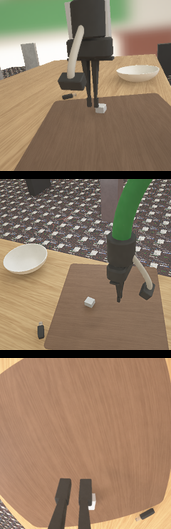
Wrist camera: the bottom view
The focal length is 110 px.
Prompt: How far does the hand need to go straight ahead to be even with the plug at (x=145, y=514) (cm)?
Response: It's 5.4 centimetres.

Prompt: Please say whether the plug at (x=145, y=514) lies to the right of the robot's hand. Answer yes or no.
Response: yes

